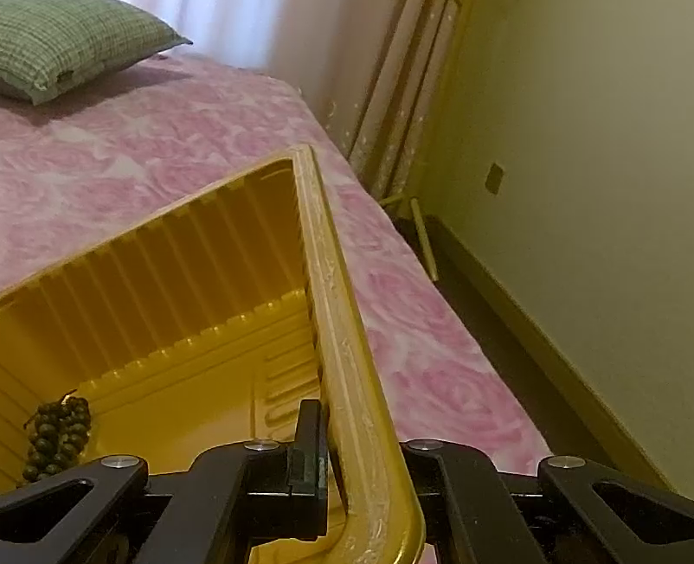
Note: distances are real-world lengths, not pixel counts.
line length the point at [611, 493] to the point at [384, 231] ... 60.7 cm
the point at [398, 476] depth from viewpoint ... 9.4 cm
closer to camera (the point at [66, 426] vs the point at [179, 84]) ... The point at [66, 426]
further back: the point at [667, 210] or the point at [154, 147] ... The point at [667, 210]
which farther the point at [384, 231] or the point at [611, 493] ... The point at [384, 231]
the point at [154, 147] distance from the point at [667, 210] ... 110.7 cm
